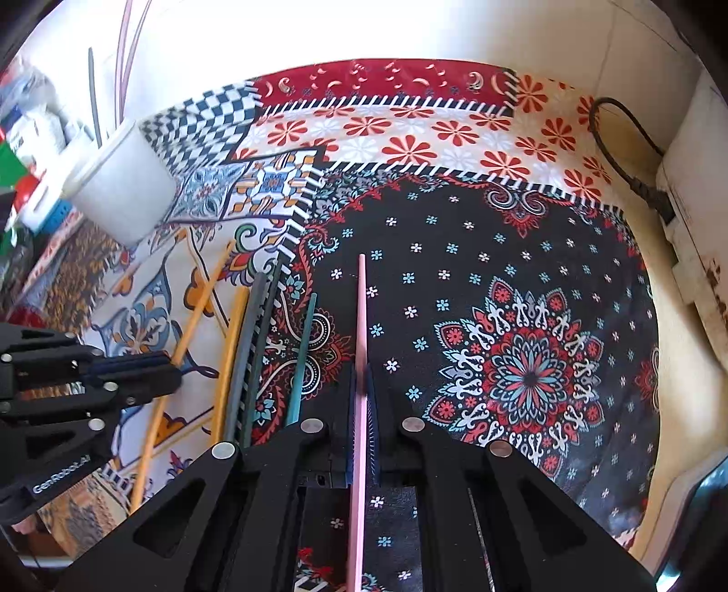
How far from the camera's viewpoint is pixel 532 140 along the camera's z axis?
182 millimetres

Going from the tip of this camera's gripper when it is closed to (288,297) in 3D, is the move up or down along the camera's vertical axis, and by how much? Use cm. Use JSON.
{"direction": "up", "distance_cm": 3.8}

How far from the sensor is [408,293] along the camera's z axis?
141 mm

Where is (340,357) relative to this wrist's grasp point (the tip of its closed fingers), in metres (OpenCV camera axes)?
(-0.008, -0.009, 0.004)

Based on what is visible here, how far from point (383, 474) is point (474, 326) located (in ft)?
0.296

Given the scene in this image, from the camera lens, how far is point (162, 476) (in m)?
0.115

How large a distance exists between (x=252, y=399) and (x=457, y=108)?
0.279 m

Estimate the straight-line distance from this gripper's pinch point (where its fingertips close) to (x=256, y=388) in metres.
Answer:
0.052

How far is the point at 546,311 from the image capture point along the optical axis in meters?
0.126

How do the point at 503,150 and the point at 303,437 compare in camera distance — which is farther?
the point at 503,150

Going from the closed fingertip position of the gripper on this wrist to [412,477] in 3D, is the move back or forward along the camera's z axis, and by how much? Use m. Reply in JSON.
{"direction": "back", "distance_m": 0.066}

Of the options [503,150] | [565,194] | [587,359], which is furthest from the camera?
[503,150]

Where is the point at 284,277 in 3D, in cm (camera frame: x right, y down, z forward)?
(-4.0, -1.3, 15.5)

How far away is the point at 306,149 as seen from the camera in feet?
0.650

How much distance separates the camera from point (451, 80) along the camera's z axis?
18.2cm

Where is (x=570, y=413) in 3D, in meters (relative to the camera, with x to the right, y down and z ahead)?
(0.109, 0.057, 0.103)

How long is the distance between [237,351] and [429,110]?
0.807 feet

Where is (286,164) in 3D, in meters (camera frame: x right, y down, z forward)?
(-0.053, -0.105, 0.194)

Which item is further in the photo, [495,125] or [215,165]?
[215,165]

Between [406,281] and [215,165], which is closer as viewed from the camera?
[406,281]

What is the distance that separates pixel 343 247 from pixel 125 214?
0.187m

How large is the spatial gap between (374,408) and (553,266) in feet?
0.436

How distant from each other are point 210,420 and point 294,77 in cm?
29.2

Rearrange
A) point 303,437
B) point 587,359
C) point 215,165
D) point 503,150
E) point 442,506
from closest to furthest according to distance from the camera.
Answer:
point 442,506, point 303,437, point 587,359, point 503,150, point 215,165

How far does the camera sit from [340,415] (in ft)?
0.267

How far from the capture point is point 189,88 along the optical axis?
8.59 inches

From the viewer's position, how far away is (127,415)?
0.133 m
